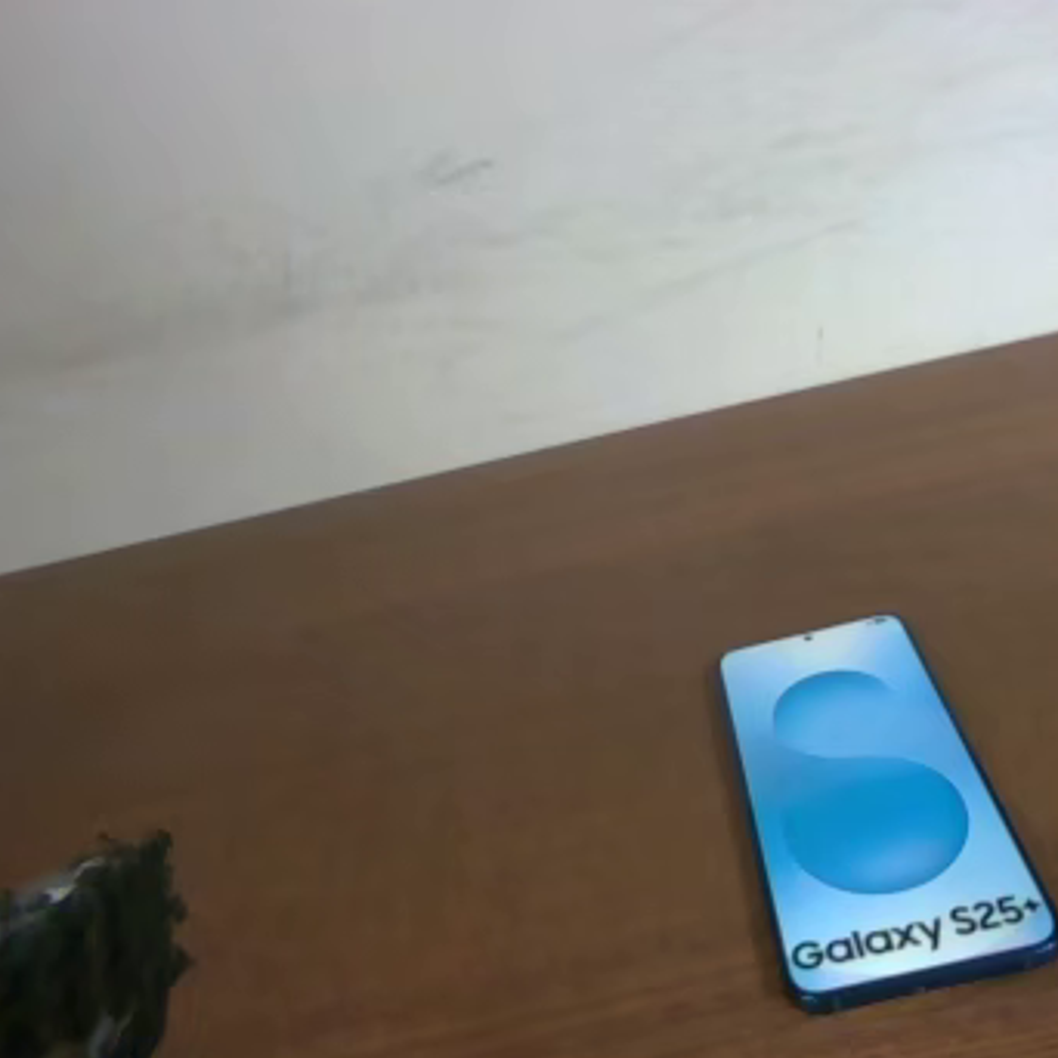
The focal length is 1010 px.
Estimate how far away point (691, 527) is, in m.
0.497
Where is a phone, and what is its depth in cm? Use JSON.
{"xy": [911, 904], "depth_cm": 27.9}
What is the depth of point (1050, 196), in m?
0.576
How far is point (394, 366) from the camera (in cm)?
59.6
